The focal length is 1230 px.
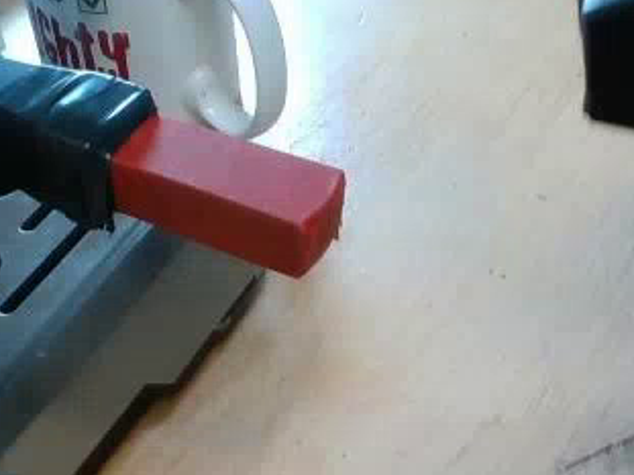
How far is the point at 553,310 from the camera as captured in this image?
0.439m

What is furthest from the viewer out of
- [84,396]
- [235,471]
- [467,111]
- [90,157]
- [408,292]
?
[467,111]

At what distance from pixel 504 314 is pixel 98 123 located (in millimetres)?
214

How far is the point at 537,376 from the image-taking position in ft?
1.363

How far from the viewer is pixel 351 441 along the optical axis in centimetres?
39.8

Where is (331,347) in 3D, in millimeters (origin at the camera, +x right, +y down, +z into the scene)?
(5, 38, 429)

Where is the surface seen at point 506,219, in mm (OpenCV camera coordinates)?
(74, -7, 478)

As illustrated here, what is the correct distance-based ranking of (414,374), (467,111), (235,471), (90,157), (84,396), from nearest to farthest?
(90,157), (84,396), (235,471), (414,374), (467,111)

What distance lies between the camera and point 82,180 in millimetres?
267

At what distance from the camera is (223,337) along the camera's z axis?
0.436m

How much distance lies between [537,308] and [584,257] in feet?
0.112

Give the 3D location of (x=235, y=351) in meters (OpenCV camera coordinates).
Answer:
(-0.028, 0.040, 0.430)

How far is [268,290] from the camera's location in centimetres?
45.3

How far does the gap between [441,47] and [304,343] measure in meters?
0.196

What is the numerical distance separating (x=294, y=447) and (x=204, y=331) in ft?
0.161

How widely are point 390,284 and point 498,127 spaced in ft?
0.353

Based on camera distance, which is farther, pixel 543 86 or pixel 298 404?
pixel 543 86

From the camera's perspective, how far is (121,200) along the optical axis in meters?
0.269

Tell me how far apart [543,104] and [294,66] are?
0.113 meters

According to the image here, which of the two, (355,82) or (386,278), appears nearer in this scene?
(386,278)

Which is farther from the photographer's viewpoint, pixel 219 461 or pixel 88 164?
pixel 219 461

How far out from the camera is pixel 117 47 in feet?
1.597

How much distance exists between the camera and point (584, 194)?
1.598ft
